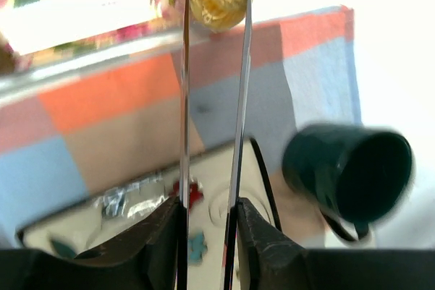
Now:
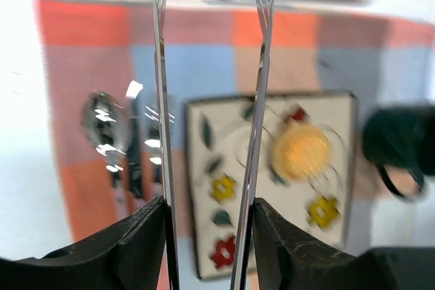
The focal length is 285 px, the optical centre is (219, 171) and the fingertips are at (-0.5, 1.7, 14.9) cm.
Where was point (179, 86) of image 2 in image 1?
[5, 214]
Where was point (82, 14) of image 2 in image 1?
out of view
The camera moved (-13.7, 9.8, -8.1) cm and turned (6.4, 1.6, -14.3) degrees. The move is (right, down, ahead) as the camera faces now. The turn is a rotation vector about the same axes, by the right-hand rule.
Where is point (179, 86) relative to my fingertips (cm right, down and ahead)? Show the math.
In image 1: (5, 214)
Lens distortion: small
With the camera's turn undone = (5, 214) rotated by (-6.4, -1.6, 14.3) degrees = (-19, 190)
Parallax in x = -19 - 179 = -198 px
Pixels from centre = -19 - 219 = -238 px
Depth = (focal length * move right - pixels from centre * move ahead) / parallax = (285 * (-13.7) - (-238) * (-8.1)) / (-198) = (-3904.5 - 1927.8) / (-198) = -5832.3 / (-198) = 29.5 cm
Right of the camera = (x - centre x) * depth / focal length = (179 - 219) * 29.5 / 285 = -4.1 cm
Down from the camera = (y - centre y) * depth / focal length = (86 - 171) * 29.5 / 285 = -8.8 cm
Offset = (right, down, depth) - fingertips = (-4.1, -8.8, 29.5) - (-0.5, 1.7, 14.9) = (-3.6, -10.5, 14.6) cm
If I closed now, would that point be between the fingertips? no
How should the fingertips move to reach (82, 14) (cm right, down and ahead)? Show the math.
In image 1: out of view, so can't triangulate
Estimated depth: about 24.0 cm
Right of the camera: about -11.7 cm
Down from the camera: about -13.4 cm
Offset = (right, down, depth) - fingertips = (-11.7, -13.4, 24.0) - (-0.5, 1.7, 14.9) = (-11.2, -15.1, 9.1) cm
If I closed now, would that point be between the fingertips? no
